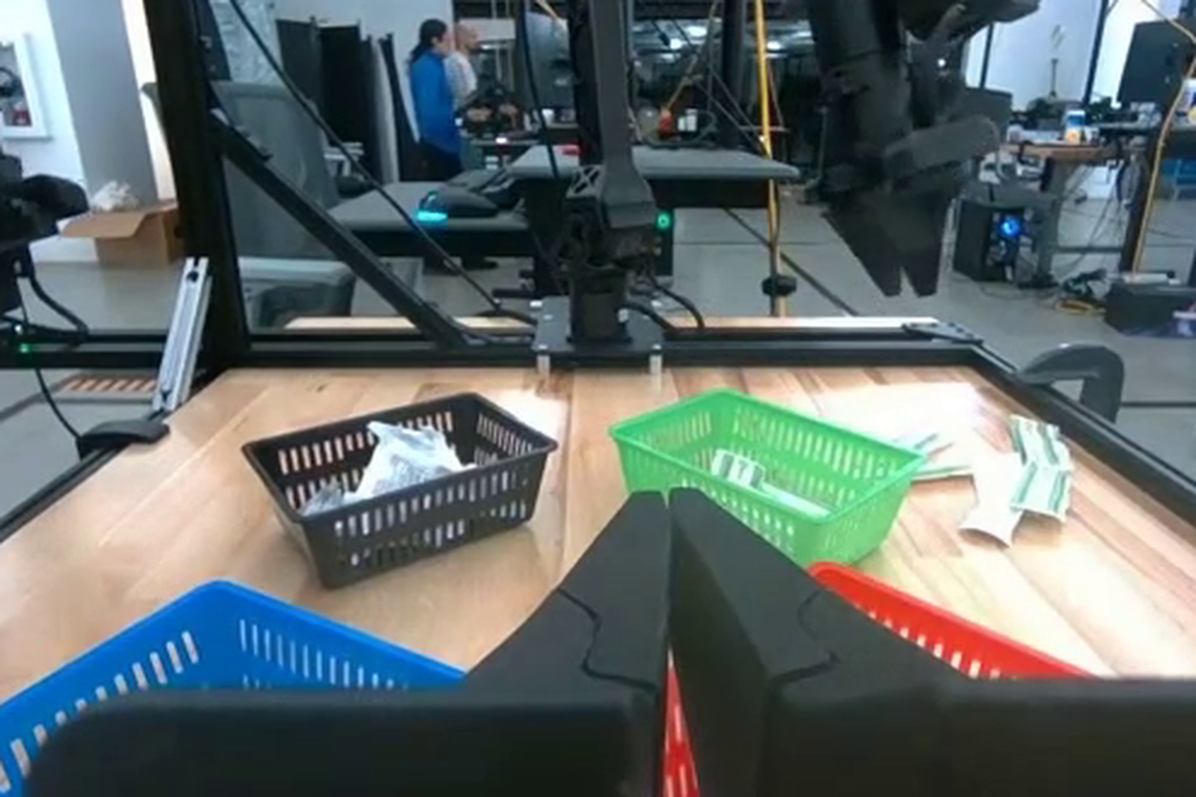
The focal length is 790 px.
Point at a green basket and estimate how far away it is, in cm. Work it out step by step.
Location: (831, 466)
Edge pixels: (616, 426), (894, 520)
Size in the image = √((894 - 616)² + (520 - 426)²) = 293 px
Real size ≈ 16.9 cm
Depth = focal length · real size / size in the image = 790 · 16.9 / 293 = 45.6 cm
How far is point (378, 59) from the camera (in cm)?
325.7
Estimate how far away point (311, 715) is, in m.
0.034
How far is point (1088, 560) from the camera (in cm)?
44.8
